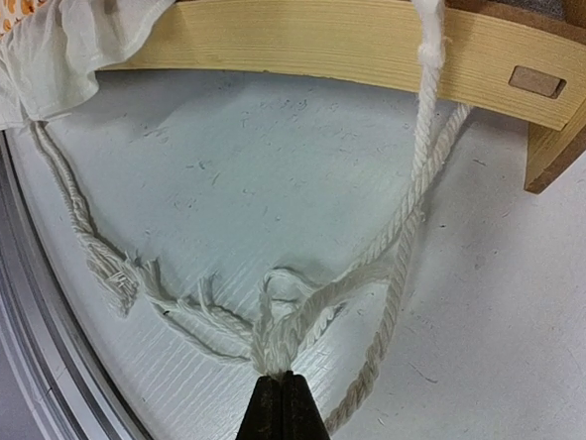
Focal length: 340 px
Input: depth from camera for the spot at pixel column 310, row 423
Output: 6.8cm
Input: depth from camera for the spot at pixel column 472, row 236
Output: 15.9cm
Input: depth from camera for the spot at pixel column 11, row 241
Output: 24.5cm
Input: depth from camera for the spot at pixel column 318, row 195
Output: 18.8cm
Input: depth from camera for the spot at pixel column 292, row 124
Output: 20.5cm
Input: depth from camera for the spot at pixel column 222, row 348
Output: 17.7cm
